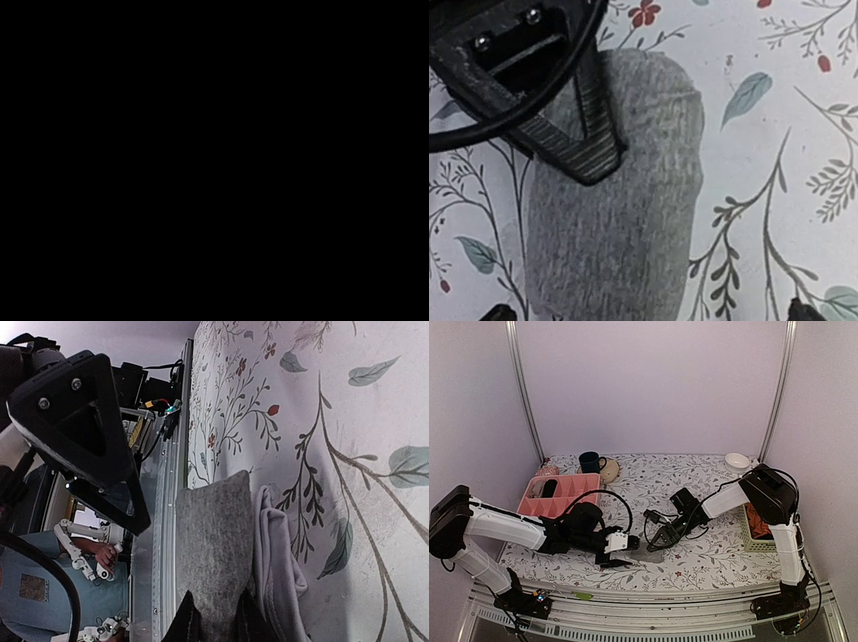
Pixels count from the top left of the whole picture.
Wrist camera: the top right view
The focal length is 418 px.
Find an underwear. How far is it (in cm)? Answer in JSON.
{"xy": [618, 208], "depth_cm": 13.4}
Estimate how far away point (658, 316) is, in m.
0.131
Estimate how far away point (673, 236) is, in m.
0.135
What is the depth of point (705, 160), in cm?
17.3
